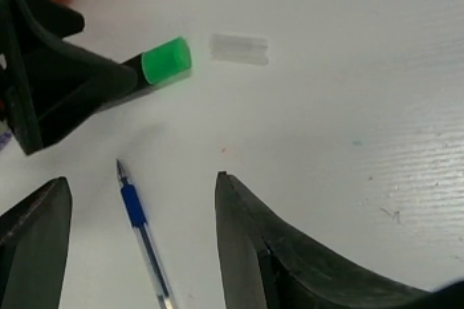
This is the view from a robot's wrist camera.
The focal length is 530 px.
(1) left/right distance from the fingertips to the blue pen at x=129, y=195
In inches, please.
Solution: left by 0.6 in
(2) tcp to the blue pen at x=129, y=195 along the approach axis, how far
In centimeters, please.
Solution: about 10.7 cm
